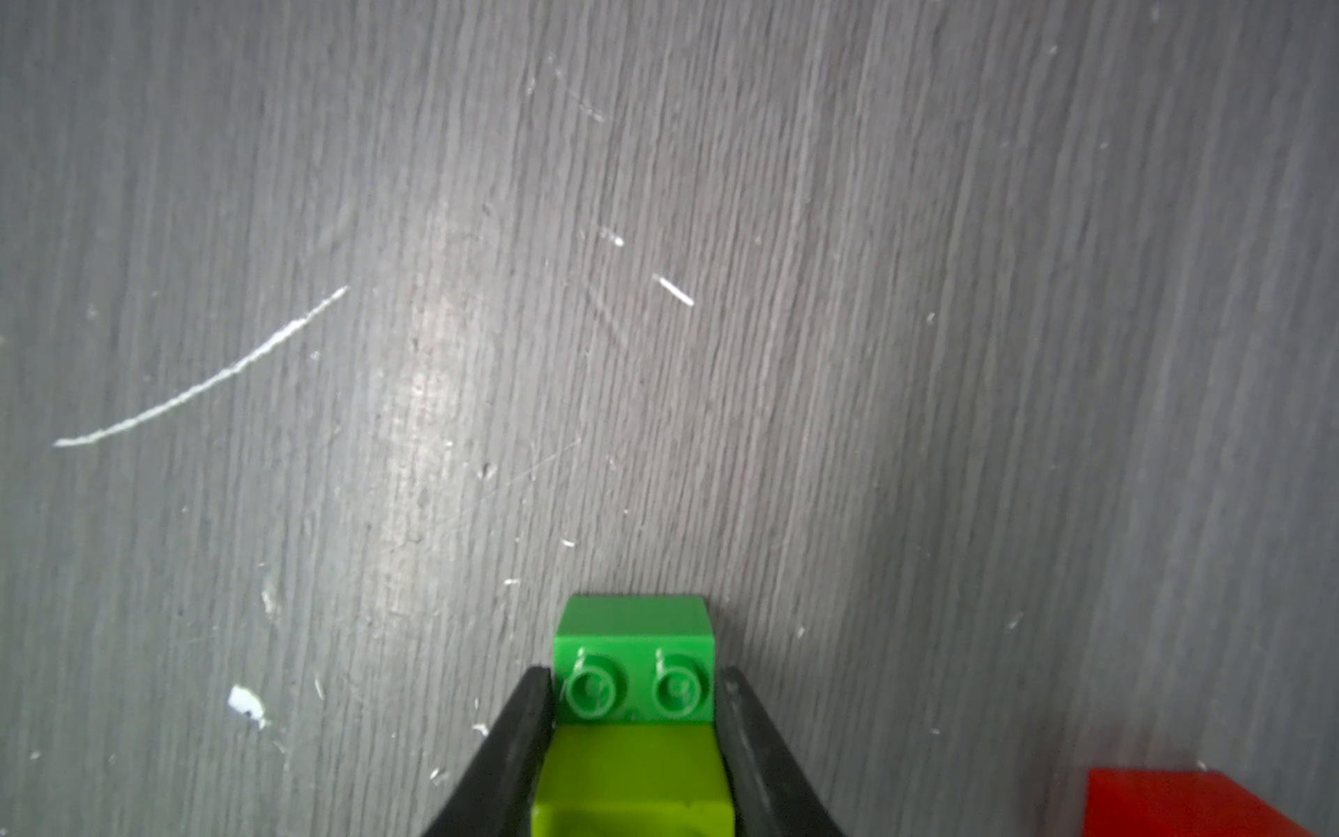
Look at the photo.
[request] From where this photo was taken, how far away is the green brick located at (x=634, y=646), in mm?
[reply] 89
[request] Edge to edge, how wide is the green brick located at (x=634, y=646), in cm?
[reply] 3.1
